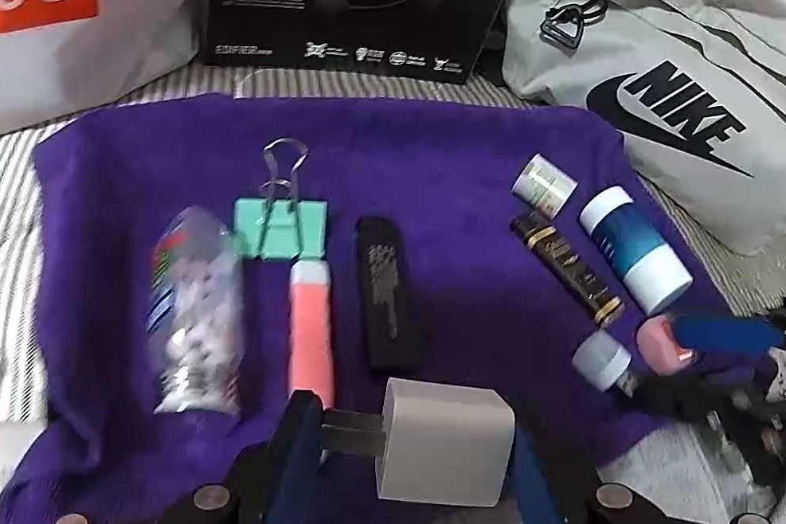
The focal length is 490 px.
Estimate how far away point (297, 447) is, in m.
0.096
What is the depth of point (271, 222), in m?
0.214
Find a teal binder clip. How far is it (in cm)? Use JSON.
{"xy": [282, 224], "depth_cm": 21.6}
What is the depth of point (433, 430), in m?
0.100
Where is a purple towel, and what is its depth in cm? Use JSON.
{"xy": [459, 172], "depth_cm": 29.4}
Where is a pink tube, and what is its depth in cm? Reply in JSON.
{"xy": [311, 323], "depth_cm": 19.4}
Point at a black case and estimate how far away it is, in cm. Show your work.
Pixel: (387, 299)
Endpoints: (360, 299), (410, 293)
Span in the image = sqrt((410 - 360)^2 + (299 - 293)^2) = 50 px
Actual span ≈ 2.2 cm
Distance from the camera = focal length * actual span / span in the image = 490 * 2.2 / 50 = 21.6 cm
